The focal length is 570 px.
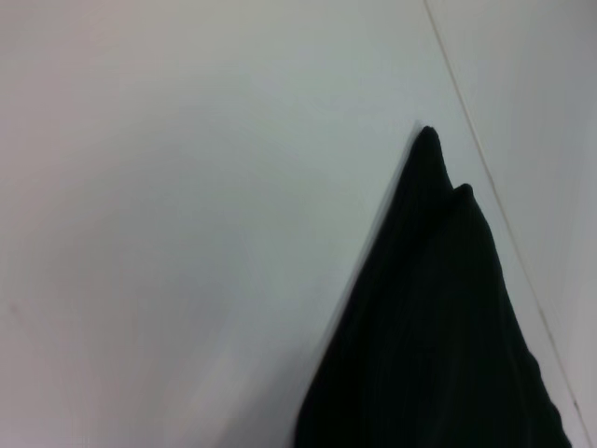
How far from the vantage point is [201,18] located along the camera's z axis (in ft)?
0.573

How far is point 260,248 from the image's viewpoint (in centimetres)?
18.9

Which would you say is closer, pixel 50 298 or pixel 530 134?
pixel 50 298

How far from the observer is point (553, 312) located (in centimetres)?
46.9

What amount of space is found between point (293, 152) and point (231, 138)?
0.107ft

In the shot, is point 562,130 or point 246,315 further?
point 562,130

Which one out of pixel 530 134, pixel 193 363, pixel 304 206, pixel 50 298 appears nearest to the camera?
pixel 50 298

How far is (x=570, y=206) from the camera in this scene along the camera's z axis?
1.802ft

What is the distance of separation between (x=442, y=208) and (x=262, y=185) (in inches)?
5.01

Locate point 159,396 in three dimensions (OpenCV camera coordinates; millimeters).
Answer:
(-35, 45, 152)

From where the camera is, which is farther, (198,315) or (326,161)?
(326,161)

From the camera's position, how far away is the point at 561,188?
523mm

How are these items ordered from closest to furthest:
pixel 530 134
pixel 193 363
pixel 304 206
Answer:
pixel 193 363 < pixel 304 206 < pixel 530 134

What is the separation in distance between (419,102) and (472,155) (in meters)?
0.073

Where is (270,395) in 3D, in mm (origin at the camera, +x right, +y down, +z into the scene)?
(-7, 55, 187)

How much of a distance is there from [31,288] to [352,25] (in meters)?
0.178

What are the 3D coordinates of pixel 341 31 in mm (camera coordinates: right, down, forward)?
(21, -82, 240)

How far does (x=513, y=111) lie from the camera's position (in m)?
0.420

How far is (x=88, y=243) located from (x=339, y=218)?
0.113 metres

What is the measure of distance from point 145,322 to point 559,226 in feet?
1.473

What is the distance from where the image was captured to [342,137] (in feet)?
0.771

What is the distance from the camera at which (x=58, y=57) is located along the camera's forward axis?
0.136 m

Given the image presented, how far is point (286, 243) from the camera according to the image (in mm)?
200
